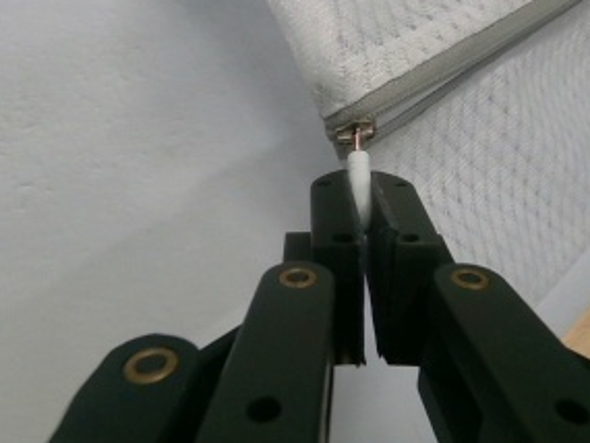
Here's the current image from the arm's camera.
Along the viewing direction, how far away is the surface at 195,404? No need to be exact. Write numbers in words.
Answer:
Sixty-one millimetres
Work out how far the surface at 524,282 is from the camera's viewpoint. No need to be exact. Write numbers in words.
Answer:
One hundred seventy-eight millimetres
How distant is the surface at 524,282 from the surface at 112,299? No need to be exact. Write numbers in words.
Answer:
One hundred fifty-four millimetres
